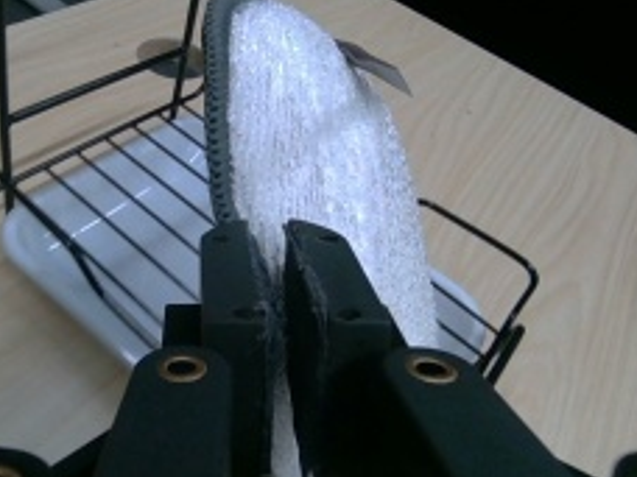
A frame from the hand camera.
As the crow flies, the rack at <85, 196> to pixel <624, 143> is 16 in.
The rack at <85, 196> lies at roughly 11 in from the camera.
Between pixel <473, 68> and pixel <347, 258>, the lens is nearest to pixel <347, 258>.
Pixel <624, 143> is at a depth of 20 in.
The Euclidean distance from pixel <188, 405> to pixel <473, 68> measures 20 in.
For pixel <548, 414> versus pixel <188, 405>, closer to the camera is pixel <188, 405>.
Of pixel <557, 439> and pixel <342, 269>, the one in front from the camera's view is pixel <342, 269>.
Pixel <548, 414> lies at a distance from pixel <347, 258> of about 9 in.
